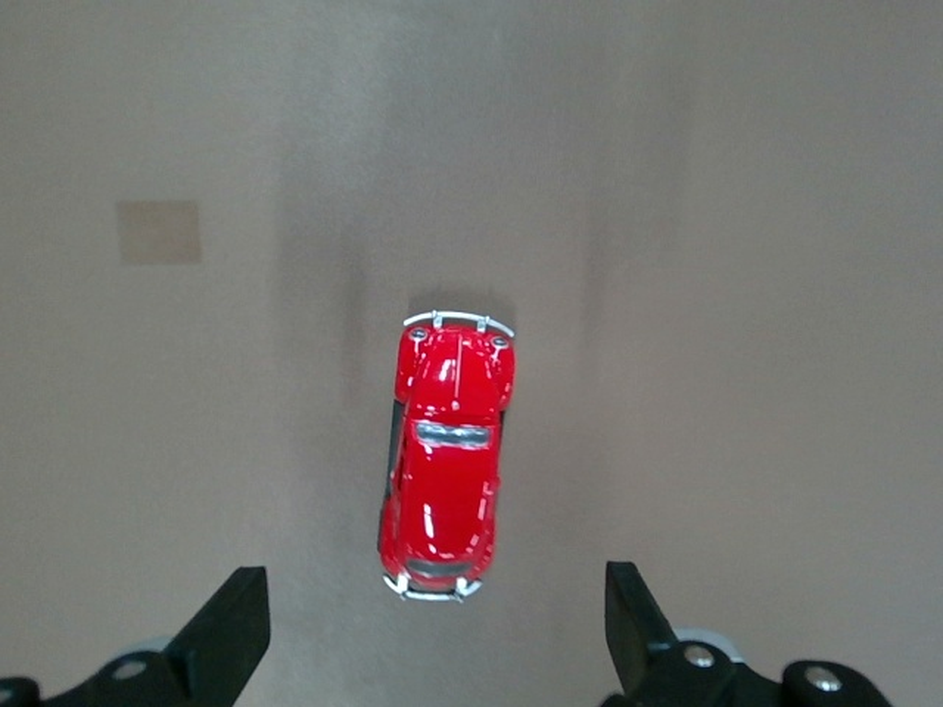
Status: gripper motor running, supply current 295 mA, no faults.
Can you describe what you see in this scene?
A shiny red toy car with silver bumpers sits on a plain greyish-beige surface, seen from above. Two black gripper fingers reach in from the bottom corners, and a faint tan square shows on the surface toward the upper left.
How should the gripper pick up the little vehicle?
Close the fingers gently on its left and right sides, keeping clear of the thin silver bumpers.
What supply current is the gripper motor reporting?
The gripper motor is reporting a supply current of 295 mA.
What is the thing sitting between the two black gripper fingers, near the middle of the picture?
A red toy car
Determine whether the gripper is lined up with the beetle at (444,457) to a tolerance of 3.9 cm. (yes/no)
Yes
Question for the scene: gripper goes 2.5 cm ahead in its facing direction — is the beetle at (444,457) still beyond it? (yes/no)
Yes
